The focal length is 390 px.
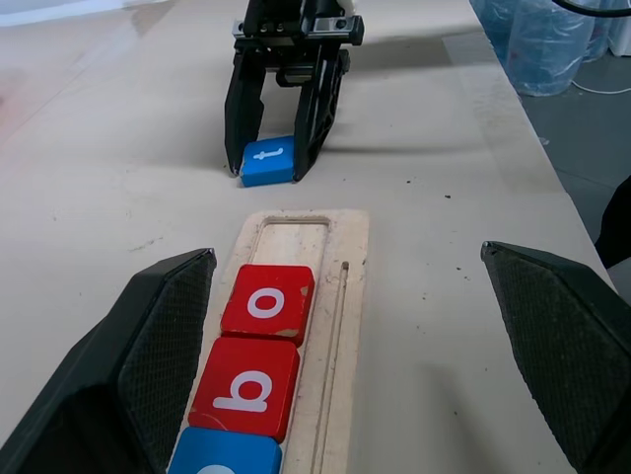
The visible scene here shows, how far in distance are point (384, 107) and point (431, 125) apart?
0.125ft

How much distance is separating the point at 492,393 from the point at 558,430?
1.86 inches

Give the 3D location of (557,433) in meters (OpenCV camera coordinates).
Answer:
(0.047, 0.037, 0.073)

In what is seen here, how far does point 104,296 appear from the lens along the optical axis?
17.5 centimetres

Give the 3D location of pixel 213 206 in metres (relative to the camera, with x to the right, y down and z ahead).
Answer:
(-0.054, -0.018, 0.206)

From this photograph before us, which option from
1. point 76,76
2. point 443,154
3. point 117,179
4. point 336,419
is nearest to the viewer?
point 336,419

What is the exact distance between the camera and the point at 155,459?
0.067 meters

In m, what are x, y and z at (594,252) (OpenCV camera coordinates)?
(0.109, 0.005, 0.147)

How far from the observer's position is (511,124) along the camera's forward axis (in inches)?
8.35

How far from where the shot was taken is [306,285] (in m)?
0.146

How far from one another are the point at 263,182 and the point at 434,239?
96 mm

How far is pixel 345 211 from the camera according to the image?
177mm

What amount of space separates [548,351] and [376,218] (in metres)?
0.110

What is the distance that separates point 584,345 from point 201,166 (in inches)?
8.46

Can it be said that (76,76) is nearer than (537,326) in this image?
No

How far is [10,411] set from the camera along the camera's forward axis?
0.464 ft

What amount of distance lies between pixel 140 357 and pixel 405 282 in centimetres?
11.1

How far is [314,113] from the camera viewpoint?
0.674 feet

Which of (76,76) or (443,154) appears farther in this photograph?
(76,76)

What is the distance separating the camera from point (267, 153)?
214 millimetres

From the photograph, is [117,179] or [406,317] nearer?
[406,317]

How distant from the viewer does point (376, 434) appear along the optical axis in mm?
116

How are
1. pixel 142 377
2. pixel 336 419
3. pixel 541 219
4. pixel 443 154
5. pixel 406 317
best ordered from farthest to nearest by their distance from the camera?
1. pixel 443 154
2. pixel 541 219
3. pixel 406 317
4. pixel 336 419
5. pixel 142 377
